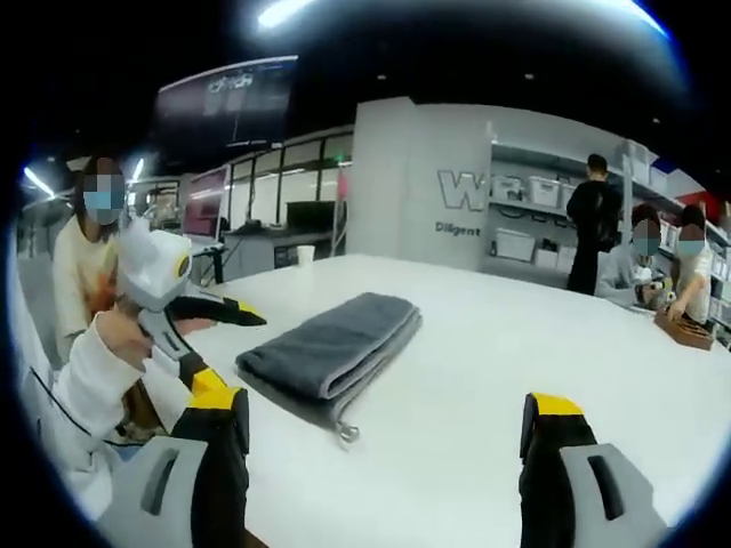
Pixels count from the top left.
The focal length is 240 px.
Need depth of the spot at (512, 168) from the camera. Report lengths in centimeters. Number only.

216.6

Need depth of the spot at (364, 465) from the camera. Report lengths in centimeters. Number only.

18.4

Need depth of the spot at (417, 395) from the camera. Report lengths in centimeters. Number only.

29.3

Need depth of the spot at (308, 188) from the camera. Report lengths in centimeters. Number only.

383.2

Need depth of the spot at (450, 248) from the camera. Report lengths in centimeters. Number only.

270.7

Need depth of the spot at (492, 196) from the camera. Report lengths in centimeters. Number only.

194.9

